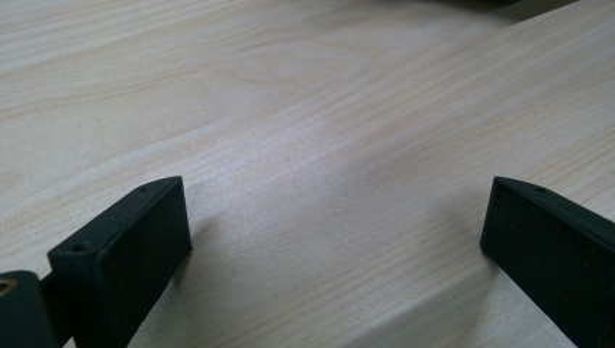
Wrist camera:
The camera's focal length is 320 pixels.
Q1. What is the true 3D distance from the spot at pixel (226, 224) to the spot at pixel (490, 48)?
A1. 17.8cm

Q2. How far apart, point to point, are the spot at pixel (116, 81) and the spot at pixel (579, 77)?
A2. 25.4cm

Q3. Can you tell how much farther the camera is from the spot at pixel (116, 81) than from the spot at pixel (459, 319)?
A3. 5.1cm

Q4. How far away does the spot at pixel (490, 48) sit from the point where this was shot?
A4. 18.4cm

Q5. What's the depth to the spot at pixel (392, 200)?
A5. 14.0cm

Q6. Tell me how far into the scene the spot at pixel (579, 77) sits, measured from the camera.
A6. 17.4cm

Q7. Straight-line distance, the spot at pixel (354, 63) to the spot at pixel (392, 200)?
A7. 8.4cm

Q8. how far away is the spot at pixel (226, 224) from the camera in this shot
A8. 13.3cm

